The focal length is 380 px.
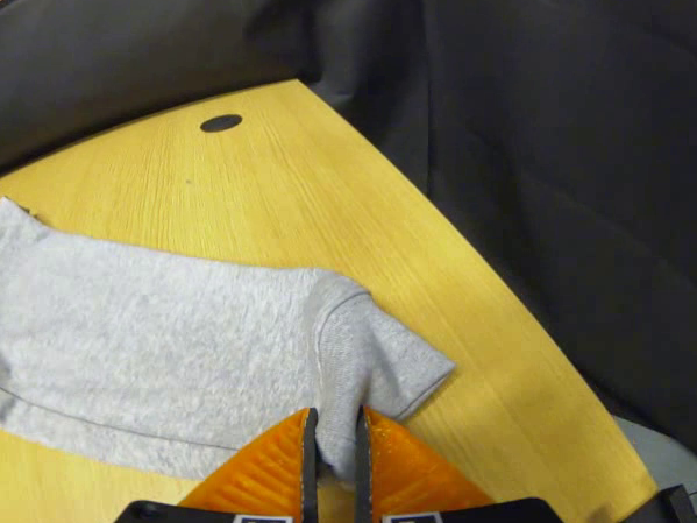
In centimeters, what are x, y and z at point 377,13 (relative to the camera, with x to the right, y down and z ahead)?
(5.6, -49.0, 51.7)

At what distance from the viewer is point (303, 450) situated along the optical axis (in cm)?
10.6

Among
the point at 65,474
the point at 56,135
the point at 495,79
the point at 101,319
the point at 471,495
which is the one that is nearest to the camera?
the point at 471,495

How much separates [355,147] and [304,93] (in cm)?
20.9

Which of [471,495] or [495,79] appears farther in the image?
[495,79]

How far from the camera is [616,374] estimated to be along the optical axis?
573 mm

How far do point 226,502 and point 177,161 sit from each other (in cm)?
36.9

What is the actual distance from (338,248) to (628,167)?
1.502 ft

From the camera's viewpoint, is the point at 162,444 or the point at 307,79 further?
the point at 307,79

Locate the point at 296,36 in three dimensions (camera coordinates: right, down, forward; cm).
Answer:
(-8.1, -41.2, 50.0)

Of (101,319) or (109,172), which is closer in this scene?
(101,319)

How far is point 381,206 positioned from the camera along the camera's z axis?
285 mm

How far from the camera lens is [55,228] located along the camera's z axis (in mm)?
258

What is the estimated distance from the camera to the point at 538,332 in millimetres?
190

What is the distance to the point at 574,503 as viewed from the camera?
115 millimetres

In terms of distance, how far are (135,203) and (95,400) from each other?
21.9cm

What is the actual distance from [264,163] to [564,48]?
0.46m

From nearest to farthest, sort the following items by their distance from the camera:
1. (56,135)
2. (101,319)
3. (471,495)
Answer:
(471,495)
(101,319)
(56,135)

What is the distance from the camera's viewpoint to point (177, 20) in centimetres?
39.1

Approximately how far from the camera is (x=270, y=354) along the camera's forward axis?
0.599 ft

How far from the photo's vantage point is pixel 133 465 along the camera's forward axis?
5.20 inches

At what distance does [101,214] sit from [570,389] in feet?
1.29

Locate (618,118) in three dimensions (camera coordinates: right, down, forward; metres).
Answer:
(0.376, -0.222, 0.380)
